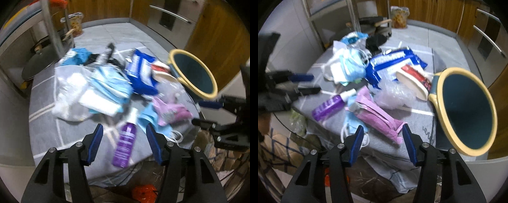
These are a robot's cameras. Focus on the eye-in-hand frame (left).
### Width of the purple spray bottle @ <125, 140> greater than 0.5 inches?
Yes

